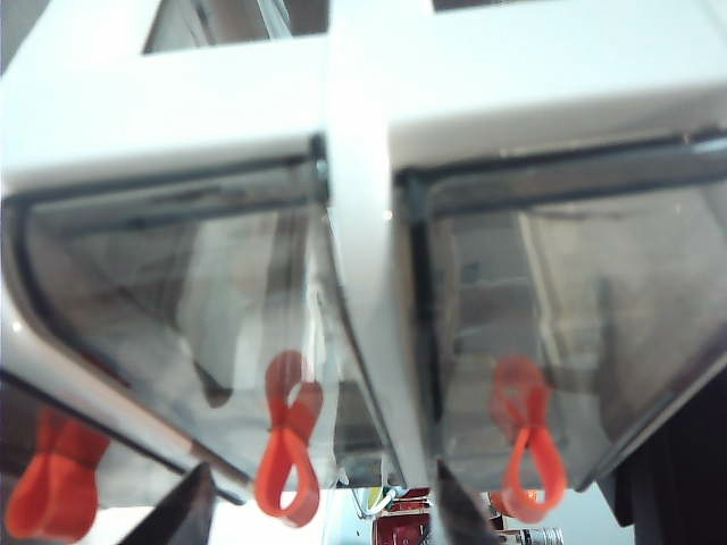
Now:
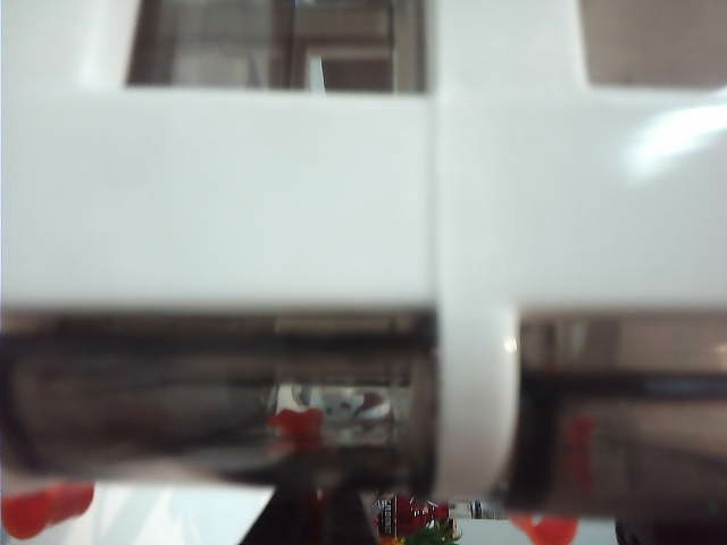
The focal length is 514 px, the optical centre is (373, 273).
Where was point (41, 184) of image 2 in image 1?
out of view
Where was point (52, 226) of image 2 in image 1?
out of view
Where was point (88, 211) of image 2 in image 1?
out of view
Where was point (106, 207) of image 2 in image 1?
out of view
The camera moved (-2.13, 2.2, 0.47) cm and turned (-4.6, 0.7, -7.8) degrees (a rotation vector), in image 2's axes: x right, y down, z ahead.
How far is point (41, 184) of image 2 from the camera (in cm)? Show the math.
In image 1: out of view, so can't triangulate
Depth ≈ 5.7 cm
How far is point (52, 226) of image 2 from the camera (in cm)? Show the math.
In image 1: out of view, so can't triangulate
Depth ≈ 5.8 cm
